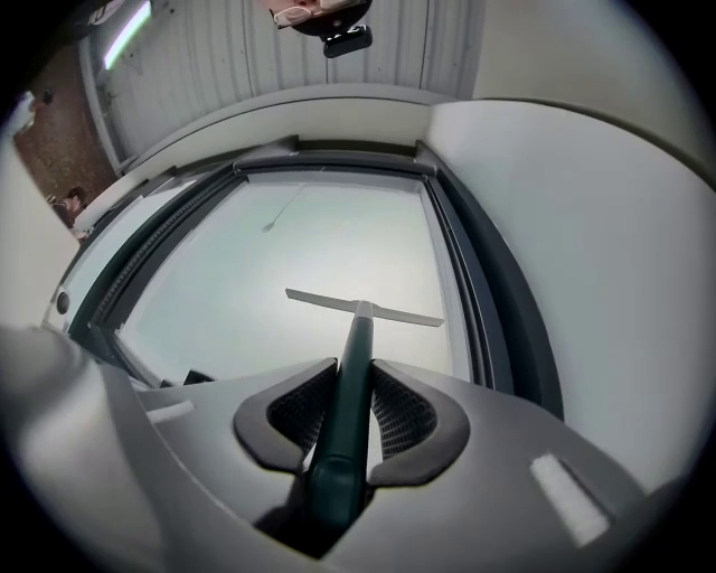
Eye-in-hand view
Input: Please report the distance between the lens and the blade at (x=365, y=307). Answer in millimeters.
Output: 161mm.
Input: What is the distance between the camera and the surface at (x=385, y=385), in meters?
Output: 0.084m.
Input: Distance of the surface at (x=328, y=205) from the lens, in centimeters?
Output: 49.9cm.
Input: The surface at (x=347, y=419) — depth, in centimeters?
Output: 7.1cm.
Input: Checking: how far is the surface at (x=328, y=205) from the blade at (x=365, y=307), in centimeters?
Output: 43.8cm.
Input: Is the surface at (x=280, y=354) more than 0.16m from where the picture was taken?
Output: Yes.
